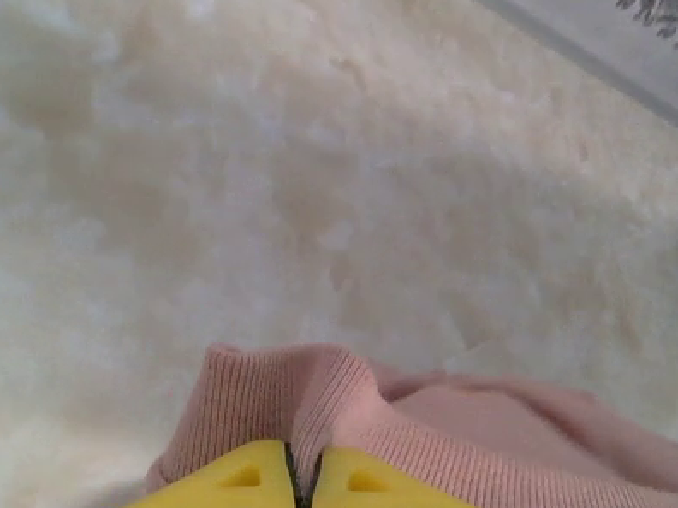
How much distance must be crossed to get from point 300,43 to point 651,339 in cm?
34.1

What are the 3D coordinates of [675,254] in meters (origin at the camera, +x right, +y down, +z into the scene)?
(0.278, 0.000, 0.572)

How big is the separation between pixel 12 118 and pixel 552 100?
1.297 ft

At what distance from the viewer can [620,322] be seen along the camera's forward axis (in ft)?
1.62

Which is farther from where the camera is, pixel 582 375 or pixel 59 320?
pixel 582 375

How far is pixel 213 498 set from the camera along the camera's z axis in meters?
0.07

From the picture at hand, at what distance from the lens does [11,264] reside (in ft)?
0.83

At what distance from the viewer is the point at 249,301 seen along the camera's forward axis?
1.026 ft

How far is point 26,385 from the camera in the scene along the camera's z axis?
0.24 m

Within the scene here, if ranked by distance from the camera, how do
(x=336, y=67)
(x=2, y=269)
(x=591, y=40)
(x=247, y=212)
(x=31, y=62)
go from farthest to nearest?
(x=591, y=40) > (x=336, y=67) > (x=247, y=212) > (x=31, y=62) > (x=2, y=269)

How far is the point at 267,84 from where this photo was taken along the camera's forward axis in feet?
1.16

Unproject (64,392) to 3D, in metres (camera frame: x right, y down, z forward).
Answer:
(-0.105, 0.053, 0.253)

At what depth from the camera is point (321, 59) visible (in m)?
0.38

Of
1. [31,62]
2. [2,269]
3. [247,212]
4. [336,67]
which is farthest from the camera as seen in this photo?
[336,67]

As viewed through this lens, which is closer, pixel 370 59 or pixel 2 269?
pixel 2 269

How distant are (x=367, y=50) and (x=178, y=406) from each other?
243mm

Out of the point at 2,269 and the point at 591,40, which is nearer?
the point at 2,269

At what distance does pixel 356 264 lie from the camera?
1.176 ft

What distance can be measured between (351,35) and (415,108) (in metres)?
0.06

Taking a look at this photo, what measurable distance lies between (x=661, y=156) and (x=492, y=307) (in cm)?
29.4

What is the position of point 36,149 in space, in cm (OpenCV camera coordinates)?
(-12.5, -4.3, 27.0)

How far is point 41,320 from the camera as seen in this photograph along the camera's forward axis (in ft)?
0.83

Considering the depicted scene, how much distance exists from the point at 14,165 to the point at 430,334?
0.23 m
